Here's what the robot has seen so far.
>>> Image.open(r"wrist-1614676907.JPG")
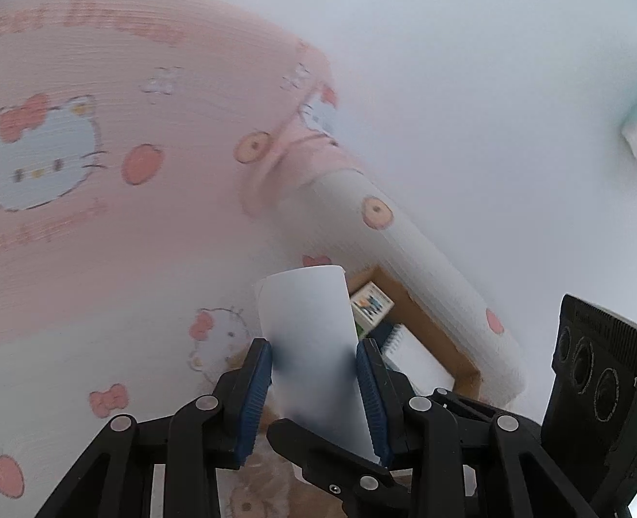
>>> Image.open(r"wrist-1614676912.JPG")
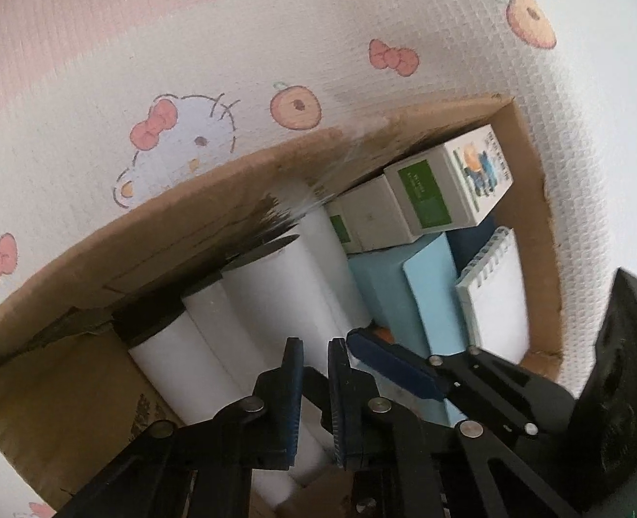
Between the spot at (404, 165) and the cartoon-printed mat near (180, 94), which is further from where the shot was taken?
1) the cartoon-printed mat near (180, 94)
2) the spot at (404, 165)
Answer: 1)
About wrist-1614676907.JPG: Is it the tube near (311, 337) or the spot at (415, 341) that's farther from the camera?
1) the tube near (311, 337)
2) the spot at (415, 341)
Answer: 2)
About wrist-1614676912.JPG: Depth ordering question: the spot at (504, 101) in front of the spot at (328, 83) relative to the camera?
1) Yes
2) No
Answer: 1)
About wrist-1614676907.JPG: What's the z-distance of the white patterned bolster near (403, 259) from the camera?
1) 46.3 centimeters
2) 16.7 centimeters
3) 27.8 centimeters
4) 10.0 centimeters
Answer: 1)
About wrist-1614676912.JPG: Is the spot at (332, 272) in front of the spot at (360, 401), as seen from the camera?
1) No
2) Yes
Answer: 1)
